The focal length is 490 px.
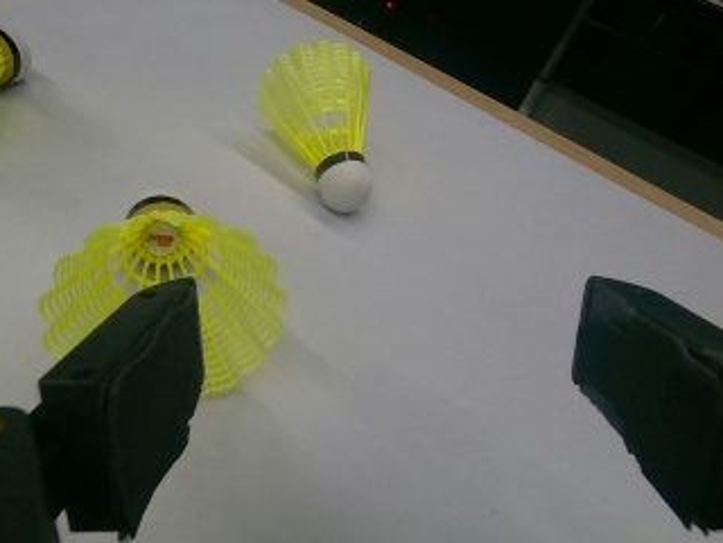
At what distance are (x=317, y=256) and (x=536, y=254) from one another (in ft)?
0.434

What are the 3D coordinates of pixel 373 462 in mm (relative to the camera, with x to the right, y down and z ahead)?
(4, 63, 162)

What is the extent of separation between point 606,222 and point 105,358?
1.119ft

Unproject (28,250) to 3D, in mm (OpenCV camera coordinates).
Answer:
(-123, -8, 175)

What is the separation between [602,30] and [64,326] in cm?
168.5

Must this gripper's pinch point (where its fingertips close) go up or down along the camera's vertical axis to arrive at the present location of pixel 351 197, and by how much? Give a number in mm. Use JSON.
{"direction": "up", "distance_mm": 42}

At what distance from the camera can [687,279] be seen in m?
0.317

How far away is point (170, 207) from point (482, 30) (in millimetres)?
1574

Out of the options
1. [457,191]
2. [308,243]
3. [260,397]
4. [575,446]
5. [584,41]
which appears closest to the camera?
[260,397]

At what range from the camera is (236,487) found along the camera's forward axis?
14.2 cm

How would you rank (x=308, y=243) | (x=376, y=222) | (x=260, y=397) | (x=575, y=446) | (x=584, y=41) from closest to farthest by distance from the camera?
1. (x=260, y=397)
2. (x=575, y=446)
3. (x=308, y=243)
4. (x=376, y=222)
5. (x=584, y=41)

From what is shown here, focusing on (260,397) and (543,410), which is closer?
(260,397)

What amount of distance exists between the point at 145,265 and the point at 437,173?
194 millimetres

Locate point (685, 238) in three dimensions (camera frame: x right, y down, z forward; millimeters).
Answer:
(232, -23, 358)

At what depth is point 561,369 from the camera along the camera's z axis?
0.222m

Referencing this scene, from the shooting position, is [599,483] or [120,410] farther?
[599,483]

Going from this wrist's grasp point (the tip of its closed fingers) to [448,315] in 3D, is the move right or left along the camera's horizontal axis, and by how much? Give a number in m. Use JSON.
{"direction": "right", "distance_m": 0.034}

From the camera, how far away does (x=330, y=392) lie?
0.175 meters

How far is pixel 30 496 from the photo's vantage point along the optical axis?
45 mm

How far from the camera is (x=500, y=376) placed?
206 millimetres

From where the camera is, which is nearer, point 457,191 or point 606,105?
point 457,191

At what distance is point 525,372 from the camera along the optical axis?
213 millimetres

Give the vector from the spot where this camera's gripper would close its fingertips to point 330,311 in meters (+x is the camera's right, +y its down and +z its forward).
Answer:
(-0.018, 0.010, 0.089)

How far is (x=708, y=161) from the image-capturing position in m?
1.473

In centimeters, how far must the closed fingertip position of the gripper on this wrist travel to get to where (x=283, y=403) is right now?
7.3

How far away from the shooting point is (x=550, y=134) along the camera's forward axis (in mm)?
467

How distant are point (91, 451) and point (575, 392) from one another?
203 millimetres
